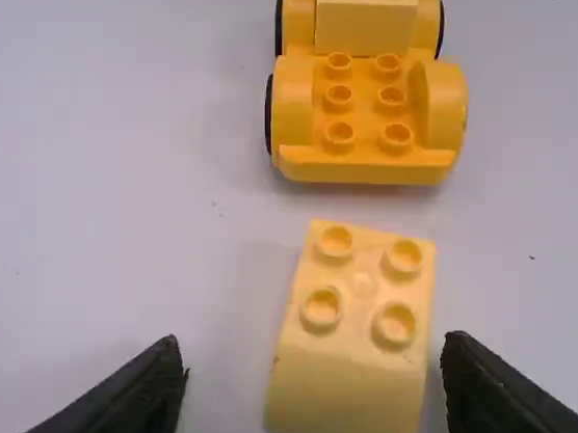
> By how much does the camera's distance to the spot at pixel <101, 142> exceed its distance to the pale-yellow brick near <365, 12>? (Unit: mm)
22mm
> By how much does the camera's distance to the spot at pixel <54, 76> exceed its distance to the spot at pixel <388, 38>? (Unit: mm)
36mm
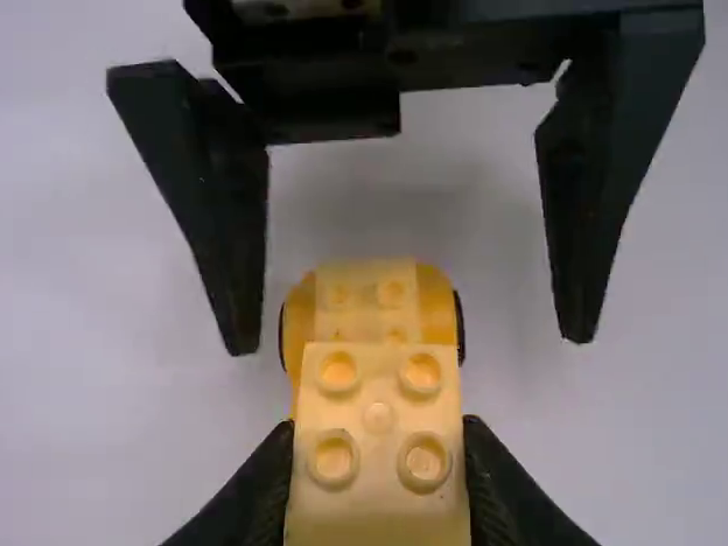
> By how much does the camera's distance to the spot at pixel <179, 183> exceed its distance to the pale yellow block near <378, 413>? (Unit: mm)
29mm
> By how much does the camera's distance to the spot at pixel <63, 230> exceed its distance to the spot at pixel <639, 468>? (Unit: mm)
72mm
